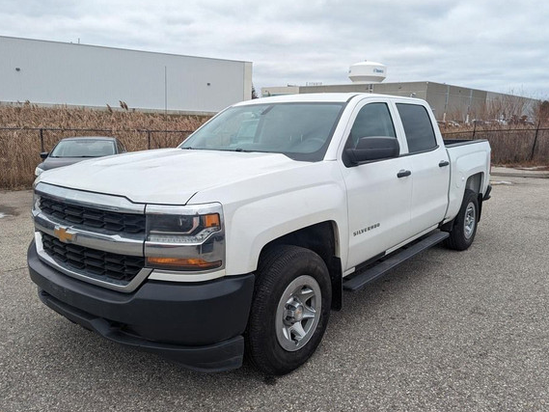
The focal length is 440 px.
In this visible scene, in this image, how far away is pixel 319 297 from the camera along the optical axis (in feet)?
10.5

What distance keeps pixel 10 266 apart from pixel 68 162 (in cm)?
444

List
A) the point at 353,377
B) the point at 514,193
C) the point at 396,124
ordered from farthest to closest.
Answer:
1. the point at 514,193
2. the point at 396,124
3. the point at 353,377

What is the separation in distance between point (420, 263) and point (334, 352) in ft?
8.40

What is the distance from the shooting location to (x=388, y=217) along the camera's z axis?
12.9 feet

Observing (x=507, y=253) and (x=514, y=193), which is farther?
(x=514, y=193)

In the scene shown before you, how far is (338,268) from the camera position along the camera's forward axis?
340cm

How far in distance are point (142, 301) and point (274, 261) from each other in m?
0.85

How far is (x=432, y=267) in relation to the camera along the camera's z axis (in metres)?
5.36

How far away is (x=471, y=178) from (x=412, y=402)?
13.4 feet

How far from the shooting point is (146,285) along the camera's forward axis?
2.50m

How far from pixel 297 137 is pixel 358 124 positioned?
0.56m

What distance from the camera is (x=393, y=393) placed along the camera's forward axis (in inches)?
113

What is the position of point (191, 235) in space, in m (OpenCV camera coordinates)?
(-0.46, 0.16, 2.43)

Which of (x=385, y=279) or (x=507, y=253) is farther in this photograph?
(x=507, y=253)

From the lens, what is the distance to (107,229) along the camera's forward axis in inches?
104

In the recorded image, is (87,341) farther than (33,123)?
No

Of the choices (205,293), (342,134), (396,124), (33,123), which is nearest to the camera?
(205,293)

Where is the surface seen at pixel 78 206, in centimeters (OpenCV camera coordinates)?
(-122, 0, 275)

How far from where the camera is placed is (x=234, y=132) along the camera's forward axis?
4.28 m

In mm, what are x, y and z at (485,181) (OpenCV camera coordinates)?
(3097, -355, 6458)

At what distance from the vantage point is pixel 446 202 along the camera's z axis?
513cm

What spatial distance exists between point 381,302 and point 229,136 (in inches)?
86.4
